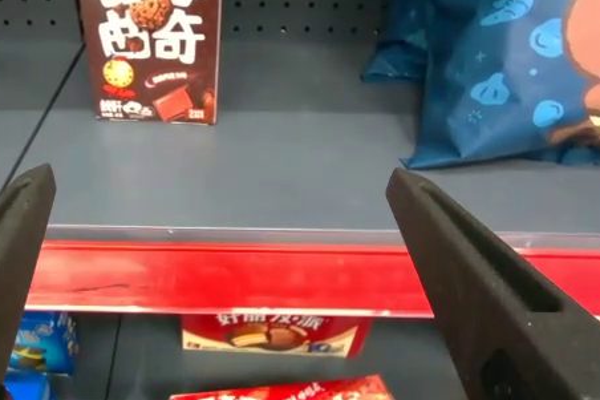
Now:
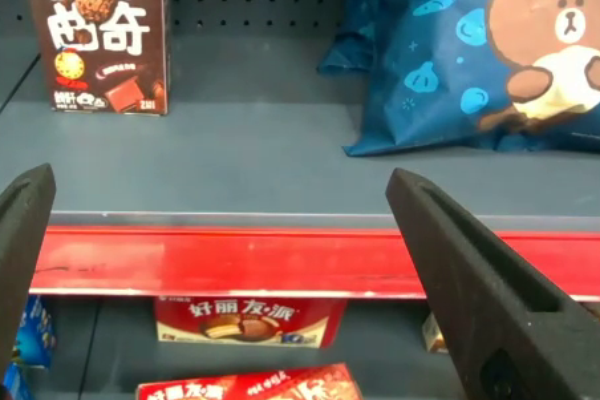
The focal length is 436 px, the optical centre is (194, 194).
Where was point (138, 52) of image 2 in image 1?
[191, 60]
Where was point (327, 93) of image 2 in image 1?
[374, 102]
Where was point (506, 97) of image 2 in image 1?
[583, 110]
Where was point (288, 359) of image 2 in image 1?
[316, 369]
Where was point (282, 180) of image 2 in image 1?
[344, 193]
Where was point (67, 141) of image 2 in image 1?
[116, 151]
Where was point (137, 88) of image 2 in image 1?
[187, 97]
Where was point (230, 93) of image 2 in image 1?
[276, 102]
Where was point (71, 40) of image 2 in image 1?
[121, 48]
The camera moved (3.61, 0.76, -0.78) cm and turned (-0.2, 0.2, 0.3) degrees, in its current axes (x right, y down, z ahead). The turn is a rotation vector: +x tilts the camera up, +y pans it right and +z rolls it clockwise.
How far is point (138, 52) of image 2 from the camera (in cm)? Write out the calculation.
Same point in image 1: (191, 60)
Lens distortion: small
With the camera's turn undone = (191, 60) rotated by (0.2, -0.2, -0.3) degrees = (189, 58)
Disparity in x = 189 - 138 = 51 px
Pixels from centre = 189 - 194 = -5 px
Depth = (focal length * move right - pixels from centre * move ahead) / disparity = (436 * 3.61 - (-5) * (-0.78)) / 51 = (1573.96 - 3.9) / 51 = 1570.06 / 51 = 30.8 cm
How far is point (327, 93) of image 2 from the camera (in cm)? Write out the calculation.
Same point in image 1: (374, 102)
Lens distortion: small
With the camera's turn undone = (374, 102) rotated by (0.2, -0.2, -0.3) degrees = (372, 100)
Disparity in x = 372 - 327 = 45 px
Pixels from centre = 372 - 194 = 178 px
Depth = (focal length * move right - pixels from centre * move ahead) / disparity = (436 * 3.61 - 178 * (-0.78)) / 45 = (1573.96 - (-138.84)) / 45 = 1712.8 / 45 = 38.1 cm
